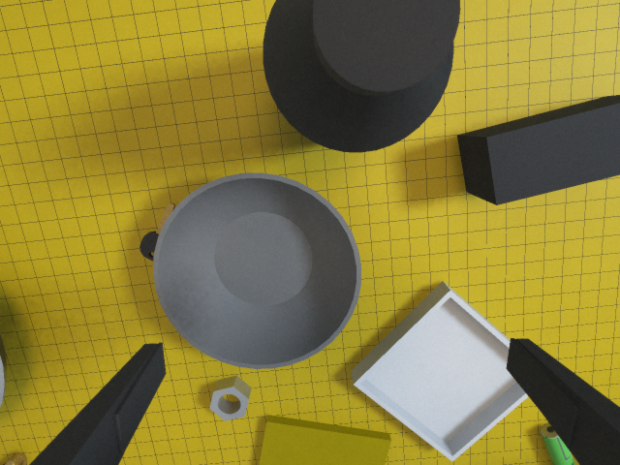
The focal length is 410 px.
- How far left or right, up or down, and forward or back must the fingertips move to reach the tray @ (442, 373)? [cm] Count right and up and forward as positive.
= [9.0, -11.0, 14.8]
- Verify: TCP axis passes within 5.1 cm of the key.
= No
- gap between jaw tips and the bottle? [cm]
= 8.2
